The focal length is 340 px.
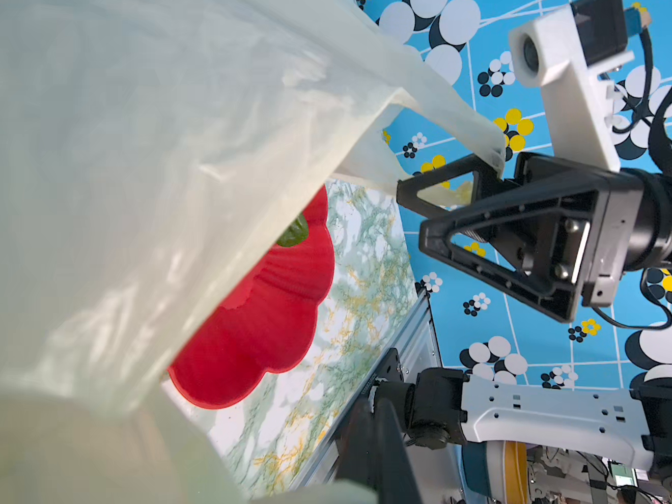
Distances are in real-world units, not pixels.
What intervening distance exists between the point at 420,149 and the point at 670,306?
0.528 meters

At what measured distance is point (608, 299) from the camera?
0.510 ft

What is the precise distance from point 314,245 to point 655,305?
0.630 meters

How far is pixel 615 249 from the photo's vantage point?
0.470 ft

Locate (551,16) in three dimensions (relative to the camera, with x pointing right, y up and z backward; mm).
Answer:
(103, 105, -145)

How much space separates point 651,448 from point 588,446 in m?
0.055

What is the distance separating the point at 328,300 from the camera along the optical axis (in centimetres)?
47.5

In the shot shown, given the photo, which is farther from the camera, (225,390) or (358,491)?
(225,390)

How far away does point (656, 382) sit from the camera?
0.354 meters

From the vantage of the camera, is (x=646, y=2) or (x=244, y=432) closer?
(x=244, y=432)

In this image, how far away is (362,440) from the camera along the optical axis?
0.258 feet

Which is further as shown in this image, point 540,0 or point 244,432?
point 540,0

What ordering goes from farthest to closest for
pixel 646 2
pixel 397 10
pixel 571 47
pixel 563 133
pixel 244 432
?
pixel 397 10
pixel 646 2
pixel 244 432
pixel 563 133
pixel 571 47

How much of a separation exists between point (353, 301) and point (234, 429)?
0.237 meters

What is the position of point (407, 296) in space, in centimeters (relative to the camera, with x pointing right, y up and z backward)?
(15.1, -8.2, -70.3)

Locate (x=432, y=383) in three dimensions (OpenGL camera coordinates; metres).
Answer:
(0.136, -0.167, -0.473)

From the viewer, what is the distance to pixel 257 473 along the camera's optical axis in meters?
0.358

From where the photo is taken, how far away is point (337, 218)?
1.676 feet

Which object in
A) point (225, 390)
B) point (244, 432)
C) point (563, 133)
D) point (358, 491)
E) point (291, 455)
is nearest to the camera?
point (358, 491)

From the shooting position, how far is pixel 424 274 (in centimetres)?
78.0

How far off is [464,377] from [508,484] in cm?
57.4

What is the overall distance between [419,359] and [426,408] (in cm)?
27.0

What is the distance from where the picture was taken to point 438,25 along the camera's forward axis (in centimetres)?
61.9
